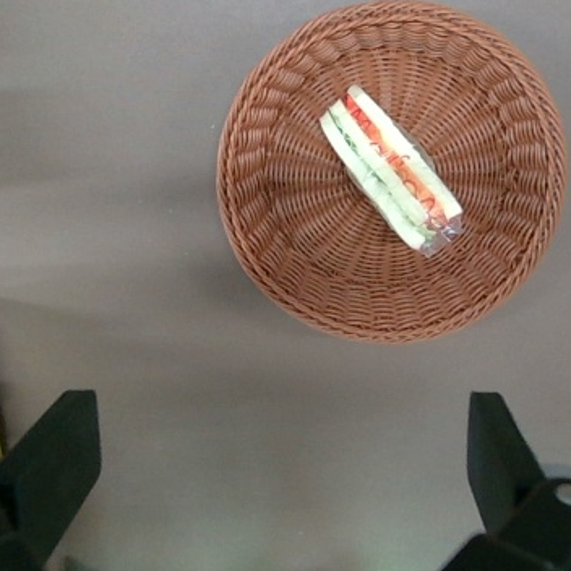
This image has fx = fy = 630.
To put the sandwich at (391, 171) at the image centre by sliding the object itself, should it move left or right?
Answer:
left
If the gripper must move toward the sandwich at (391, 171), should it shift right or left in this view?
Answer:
right
